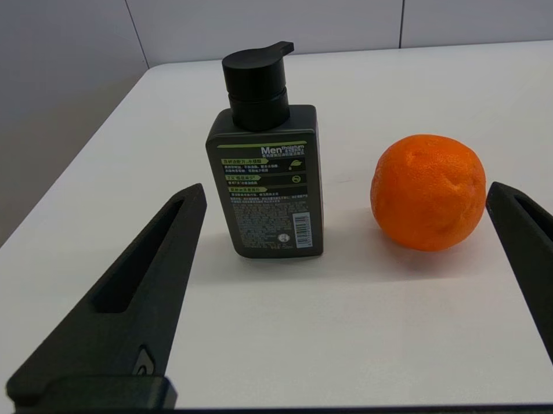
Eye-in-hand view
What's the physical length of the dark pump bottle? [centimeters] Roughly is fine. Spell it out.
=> Fourteen centimetres.
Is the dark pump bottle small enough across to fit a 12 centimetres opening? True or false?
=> True.
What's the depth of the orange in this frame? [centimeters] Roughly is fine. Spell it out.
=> Twenty-three centimetres.
